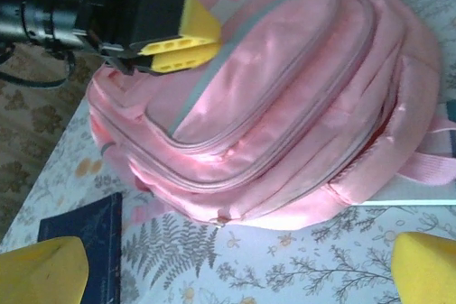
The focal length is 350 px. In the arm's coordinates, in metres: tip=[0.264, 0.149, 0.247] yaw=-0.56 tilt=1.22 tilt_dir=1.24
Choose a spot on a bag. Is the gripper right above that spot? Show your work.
Bag: at (281, 133)
Going straight down, the gripper lands: below the image
Error right in the image: about -0.042 m
Error up in the image: about 0.150 m
Image right, in the arm's axes = (cos(yaw), sin(yaw)) = (cos(-0.56), sin(-0.56)) = (0.847, -0.531)
Image up, in the arm's axes = (-sin(yaw), cos(yaw)) = (0.531, 0.847)
Move = error right * image right + error up * image up = -0.042 * (0.847, -0.531) + 0.150 * (0.531, 0.847) = (0.044, 0.149) m
New position = tip + move = (0.264, 0.149) + (0.044, 0.149) = (0.308, 0.298) m
Length of the move = sqrt(0.044^2 + 0.149^2) = 0.155 m
Lined up (within 0.02 m)? 0.155 >= 0.02, so no
